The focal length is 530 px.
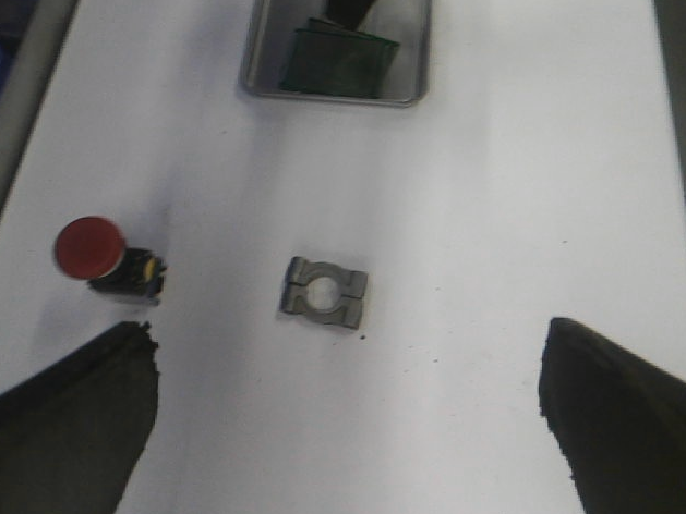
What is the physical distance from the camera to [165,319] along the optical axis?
36.1 cm

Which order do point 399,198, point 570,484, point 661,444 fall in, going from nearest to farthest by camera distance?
point 661,444 < point 570,484 < point 399,198

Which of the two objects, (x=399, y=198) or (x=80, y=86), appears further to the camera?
(x=80, y=86)

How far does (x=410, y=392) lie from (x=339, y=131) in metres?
0.198

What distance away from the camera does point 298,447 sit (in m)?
0.330

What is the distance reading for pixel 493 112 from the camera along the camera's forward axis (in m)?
0.401

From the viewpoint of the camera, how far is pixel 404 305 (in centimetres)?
35.5

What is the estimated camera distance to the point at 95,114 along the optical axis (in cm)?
42.2

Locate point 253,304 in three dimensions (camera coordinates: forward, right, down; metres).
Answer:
(0.361, -0.060, 0.032)

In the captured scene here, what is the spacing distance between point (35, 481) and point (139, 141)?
1.257ft

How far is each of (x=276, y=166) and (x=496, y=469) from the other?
0.249m

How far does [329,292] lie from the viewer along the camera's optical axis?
35.7 centimetres

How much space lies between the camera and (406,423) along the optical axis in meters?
0.331

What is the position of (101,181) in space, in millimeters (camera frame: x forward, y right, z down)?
(401, -181, -57)

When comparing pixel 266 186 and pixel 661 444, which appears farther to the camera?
pixel 266 186

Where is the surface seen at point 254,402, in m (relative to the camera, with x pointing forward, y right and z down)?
(0.340, -0.055, 0.091)

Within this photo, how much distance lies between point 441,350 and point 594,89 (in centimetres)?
23.3

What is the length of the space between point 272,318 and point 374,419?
9.2 cm

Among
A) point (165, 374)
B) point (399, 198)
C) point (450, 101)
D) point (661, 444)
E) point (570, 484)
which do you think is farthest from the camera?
point (450, 101)

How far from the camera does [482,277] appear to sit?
35.9 cm

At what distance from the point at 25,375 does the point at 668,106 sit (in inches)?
19.16

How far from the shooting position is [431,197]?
14.99 inches

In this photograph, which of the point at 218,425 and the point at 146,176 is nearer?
the point at 218,425
